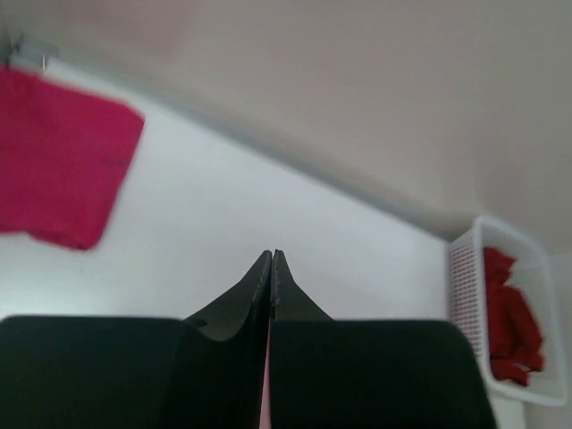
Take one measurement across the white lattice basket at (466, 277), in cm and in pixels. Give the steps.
Real size ≈ 36.4 cm
Opposite edges: (485, 216), (519, 402)
Apparent size = √((519 - 485)² + (402 - 216)²) = 189 px
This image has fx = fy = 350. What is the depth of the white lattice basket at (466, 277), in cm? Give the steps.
Distance from the camera = focal length · real size / apparent size = 350 · 36.4 / 189 = 67.4 cm
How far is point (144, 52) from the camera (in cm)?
49.5
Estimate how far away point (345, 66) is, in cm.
44.9
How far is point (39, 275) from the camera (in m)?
0.44
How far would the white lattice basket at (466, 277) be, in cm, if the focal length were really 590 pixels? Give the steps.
Distance from the camera = focal length · real size / apparent size = 590 · 36.4 / 189 = 113.6 cm
